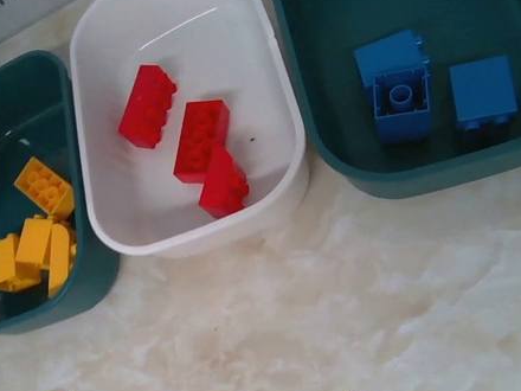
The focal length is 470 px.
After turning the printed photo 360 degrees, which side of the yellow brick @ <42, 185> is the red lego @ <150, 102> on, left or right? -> Right.
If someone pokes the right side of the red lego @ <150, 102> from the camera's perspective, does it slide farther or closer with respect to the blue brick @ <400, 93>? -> Farther.
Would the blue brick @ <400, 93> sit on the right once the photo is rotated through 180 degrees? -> No.
